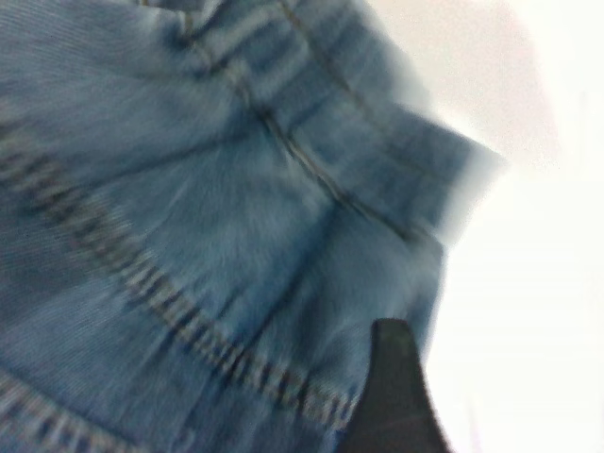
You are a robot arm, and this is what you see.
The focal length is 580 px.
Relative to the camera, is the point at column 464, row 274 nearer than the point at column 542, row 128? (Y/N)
Y

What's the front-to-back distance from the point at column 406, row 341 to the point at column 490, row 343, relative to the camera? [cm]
27.7

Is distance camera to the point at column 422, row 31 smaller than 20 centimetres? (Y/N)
N

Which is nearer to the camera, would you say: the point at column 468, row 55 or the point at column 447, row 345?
point at column 447, row 345

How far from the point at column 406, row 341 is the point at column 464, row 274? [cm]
28.4

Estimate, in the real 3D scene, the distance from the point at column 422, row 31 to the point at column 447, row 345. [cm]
21.0

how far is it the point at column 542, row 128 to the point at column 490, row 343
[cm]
19.0

